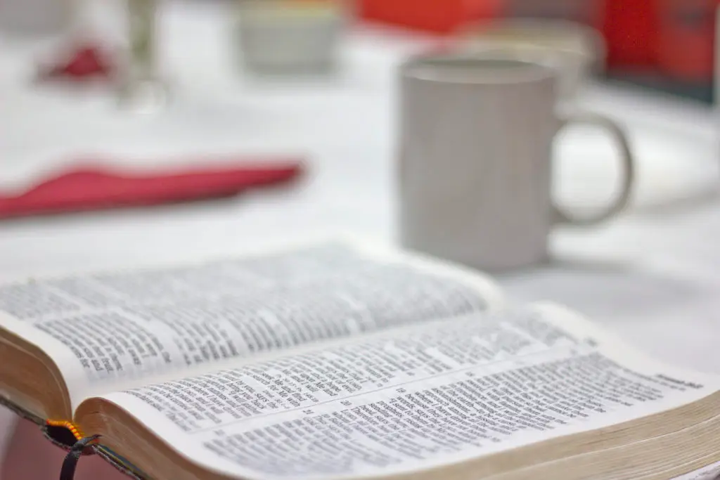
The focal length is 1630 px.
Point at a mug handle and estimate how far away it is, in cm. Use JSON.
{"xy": [625, 165], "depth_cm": 84.2}
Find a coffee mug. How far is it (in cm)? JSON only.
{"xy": [484, 159], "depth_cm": 81.9}
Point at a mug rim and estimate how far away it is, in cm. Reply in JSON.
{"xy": [472, 62], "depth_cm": 87.8}
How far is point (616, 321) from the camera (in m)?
0.77
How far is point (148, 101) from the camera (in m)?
1.30
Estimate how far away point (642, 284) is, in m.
0.83
